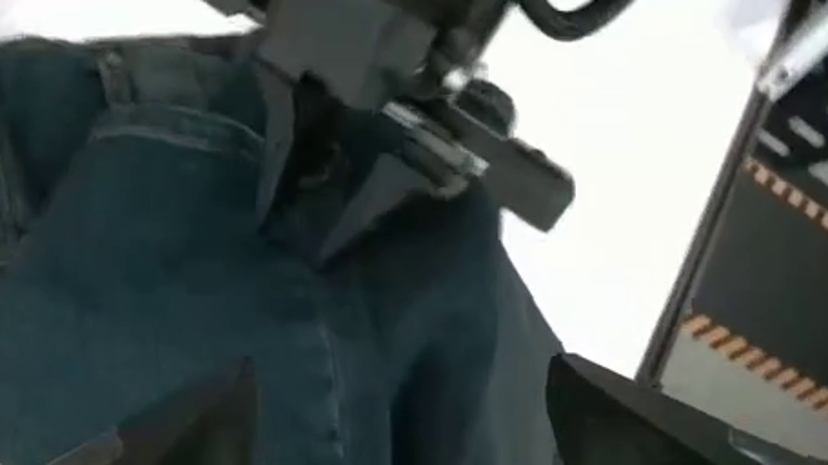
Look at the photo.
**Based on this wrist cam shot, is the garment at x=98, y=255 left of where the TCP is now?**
yes

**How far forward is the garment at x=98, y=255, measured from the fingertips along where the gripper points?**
175 mm

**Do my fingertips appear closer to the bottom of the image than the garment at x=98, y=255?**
yes

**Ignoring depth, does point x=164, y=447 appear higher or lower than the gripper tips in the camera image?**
lower

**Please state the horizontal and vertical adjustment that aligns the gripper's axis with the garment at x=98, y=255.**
left: 132 mm / down: 30 mm

